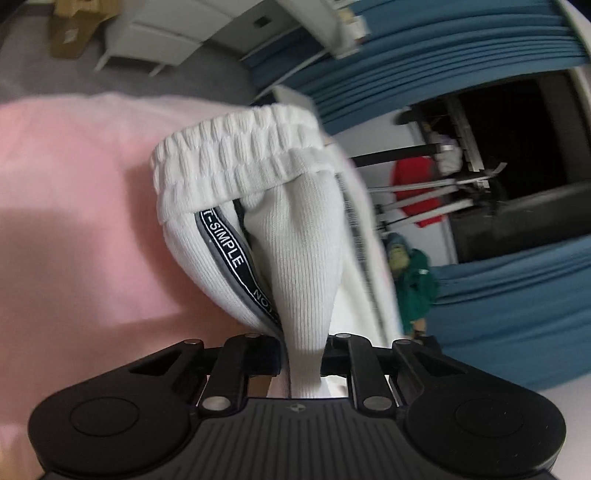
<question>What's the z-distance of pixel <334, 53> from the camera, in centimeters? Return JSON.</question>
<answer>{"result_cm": 133.3}</answer>
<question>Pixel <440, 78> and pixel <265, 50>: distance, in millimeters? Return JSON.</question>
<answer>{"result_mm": 1210}</answer>
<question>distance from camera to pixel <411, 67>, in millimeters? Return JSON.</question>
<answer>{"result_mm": 1340}</answer>
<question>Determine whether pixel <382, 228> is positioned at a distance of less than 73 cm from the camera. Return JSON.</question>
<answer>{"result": false}</answer>
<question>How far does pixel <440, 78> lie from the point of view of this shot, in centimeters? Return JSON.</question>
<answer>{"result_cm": 129.1}</answer>
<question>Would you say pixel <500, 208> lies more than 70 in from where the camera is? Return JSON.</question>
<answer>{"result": false}</answer>
